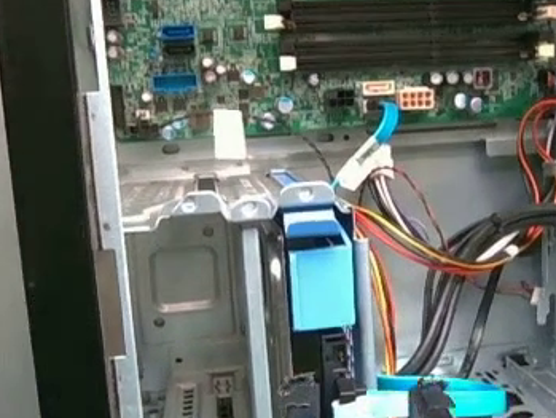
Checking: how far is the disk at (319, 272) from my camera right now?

About 0.208 meters.

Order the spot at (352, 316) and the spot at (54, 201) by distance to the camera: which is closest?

The spot at (54, 201).

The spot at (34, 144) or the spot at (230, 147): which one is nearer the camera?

The spot at (34, 144).

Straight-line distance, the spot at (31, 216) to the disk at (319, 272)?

About 0.089 meters.

